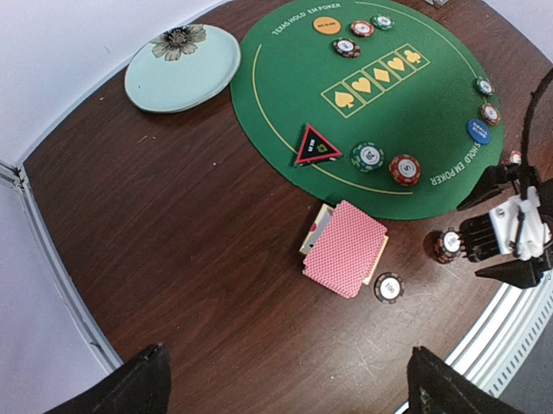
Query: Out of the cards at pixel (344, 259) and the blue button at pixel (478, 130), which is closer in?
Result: the cards
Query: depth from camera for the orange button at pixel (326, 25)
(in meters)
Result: It's 0.454 meters away.
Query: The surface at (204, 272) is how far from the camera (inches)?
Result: Around 13.8 inches.
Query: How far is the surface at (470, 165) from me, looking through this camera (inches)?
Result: Approximately 14.9 inches.
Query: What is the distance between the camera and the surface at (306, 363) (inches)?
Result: It's roughly 12.5 inches from the lens.
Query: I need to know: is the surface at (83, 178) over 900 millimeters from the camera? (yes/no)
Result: no
